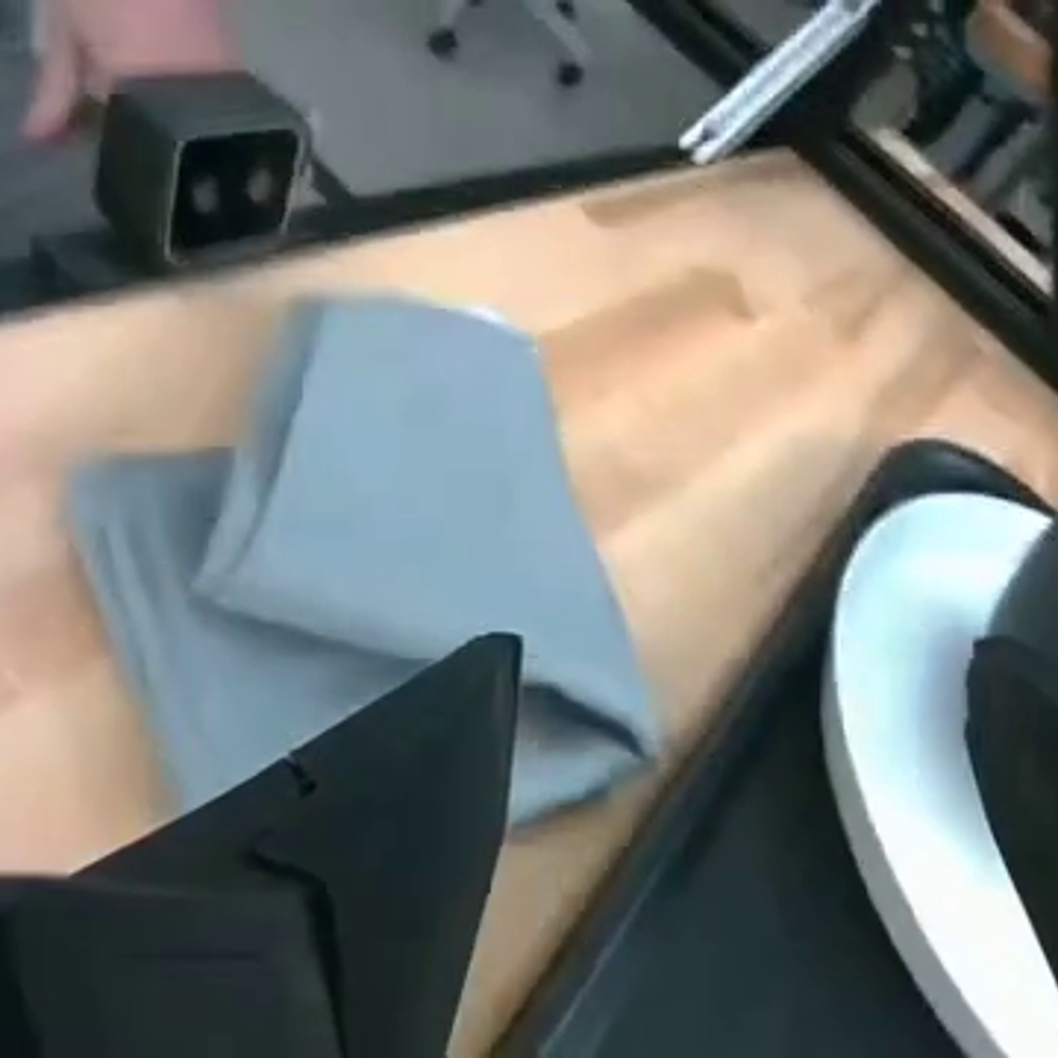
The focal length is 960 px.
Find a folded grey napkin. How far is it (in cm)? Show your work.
Pixel: (371, 559)
Edges: (123, 659), (577, 509)
Apparent span = sqrt((577 - 123)^2 + (659 - 509)^2) = 478 px
True span ≈ 11.4 cm
Distance from the camera = focal length * true span / apparent span = 960 * 11.4 / 478 = 22.9 cm
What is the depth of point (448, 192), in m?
0.382
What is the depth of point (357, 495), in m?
0.221
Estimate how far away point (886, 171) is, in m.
0.609
